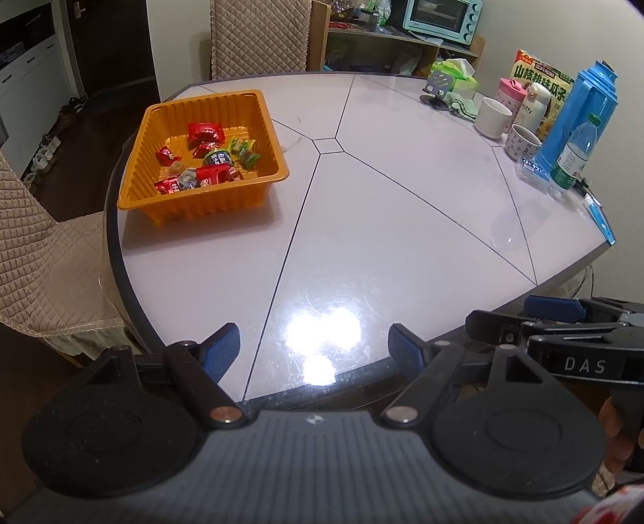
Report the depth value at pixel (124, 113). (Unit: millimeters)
about 1934 mm

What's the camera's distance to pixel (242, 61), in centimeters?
about 110.4 cm

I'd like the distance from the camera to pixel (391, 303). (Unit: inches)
about 13.5 in

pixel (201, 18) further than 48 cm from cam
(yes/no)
yes

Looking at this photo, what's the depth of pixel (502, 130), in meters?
about 0.603 m

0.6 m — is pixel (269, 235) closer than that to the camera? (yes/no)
yes

